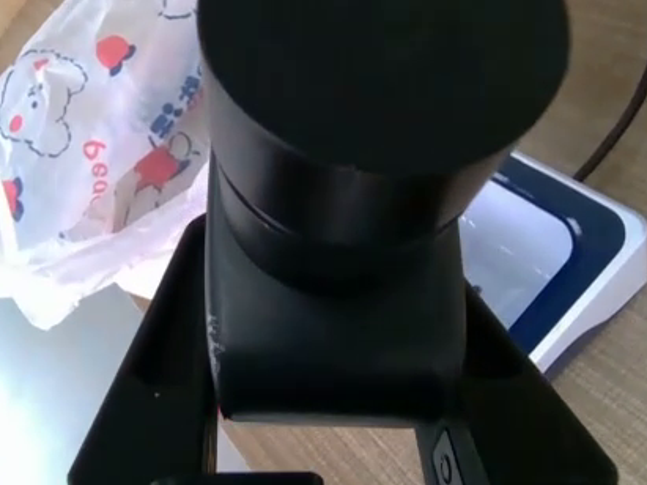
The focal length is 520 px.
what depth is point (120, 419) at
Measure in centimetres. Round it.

8 centimetres

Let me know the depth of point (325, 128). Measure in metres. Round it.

0.05 metres

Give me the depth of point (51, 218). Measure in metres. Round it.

0.35 metres

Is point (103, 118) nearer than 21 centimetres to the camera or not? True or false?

false

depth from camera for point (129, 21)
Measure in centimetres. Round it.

37 centimetres

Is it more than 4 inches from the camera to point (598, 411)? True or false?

true

